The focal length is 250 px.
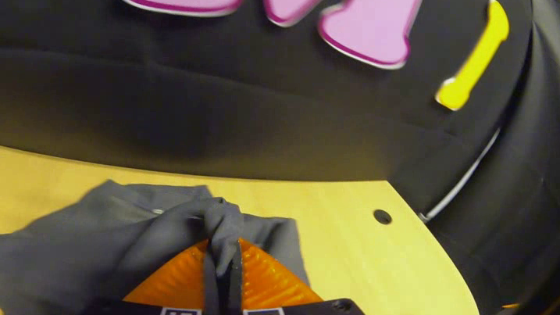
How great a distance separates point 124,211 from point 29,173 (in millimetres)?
225

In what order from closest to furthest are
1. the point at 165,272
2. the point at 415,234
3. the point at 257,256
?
1. the point at 165,272
2. the point at 257,256
3. the point at 415,234

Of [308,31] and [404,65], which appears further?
[404,65]

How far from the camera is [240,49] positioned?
0.227 m

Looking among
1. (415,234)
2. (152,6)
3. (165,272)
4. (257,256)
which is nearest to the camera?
(165,272)

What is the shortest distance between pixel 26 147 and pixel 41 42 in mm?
247

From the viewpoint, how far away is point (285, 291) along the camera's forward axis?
86 millimetres

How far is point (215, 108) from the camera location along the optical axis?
286mm

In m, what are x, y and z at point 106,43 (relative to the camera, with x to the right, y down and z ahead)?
(-0.162, -0.124, 0.173)

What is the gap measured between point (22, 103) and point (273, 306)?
0.366m

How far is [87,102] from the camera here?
0.222 meters

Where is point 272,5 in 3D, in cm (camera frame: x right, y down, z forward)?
(0.1, -16.0, 19.4)

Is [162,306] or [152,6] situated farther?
[152,6]

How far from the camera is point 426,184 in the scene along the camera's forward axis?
2.297ft

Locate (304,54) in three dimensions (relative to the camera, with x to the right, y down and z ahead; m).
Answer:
(0.032, -0.126, 0.253)

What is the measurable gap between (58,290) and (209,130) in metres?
0.296

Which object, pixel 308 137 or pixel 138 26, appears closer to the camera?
pixel 138 26

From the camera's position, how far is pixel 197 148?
1.140ft

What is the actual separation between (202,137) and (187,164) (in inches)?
3.12

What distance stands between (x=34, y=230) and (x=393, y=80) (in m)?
0.536

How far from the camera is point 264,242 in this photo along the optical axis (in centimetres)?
36.1

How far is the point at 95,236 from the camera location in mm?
229

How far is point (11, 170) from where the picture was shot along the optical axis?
253mm
